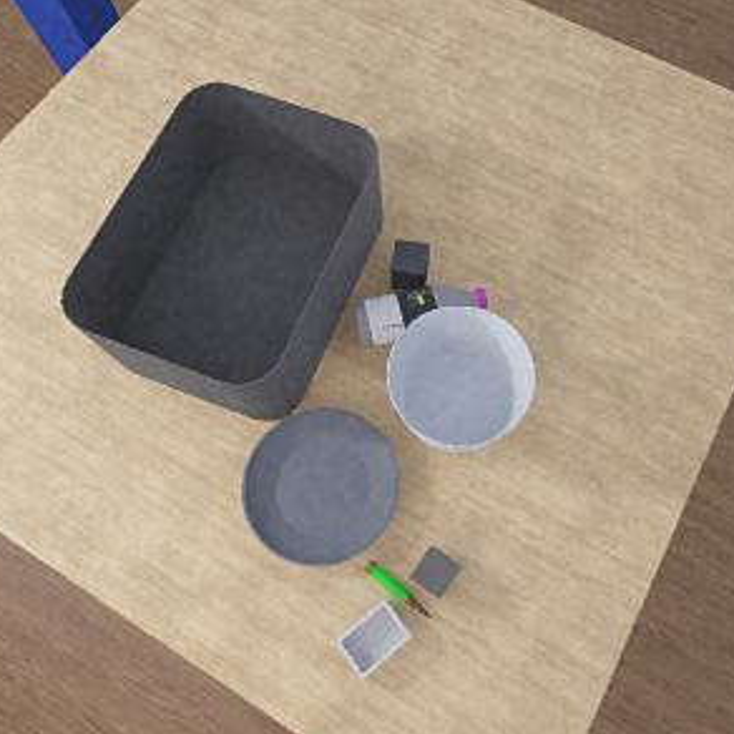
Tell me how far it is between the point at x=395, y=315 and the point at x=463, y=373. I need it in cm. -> 12.7
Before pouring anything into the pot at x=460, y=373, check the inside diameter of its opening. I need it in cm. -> 17.8
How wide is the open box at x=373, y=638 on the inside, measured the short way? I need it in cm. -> 4.4
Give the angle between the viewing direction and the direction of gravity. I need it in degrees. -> 19
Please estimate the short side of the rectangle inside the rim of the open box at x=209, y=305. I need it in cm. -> 28.4
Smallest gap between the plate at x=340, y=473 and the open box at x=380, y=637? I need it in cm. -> 6.0
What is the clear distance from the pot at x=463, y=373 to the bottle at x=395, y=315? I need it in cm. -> 1.9
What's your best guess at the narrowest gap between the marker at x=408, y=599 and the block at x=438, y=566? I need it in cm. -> 1.3
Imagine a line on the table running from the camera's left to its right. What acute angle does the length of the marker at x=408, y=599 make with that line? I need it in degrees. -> 40
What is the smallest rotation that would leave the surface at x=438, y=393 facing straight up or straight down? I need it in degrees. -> 0
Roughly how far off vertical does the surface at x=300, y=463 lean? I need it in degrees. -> 89
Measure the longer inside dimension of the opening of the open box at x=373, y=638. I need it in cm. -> 6.5
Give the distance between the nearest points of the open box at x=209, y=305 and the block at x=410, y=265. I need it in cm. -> 4.2
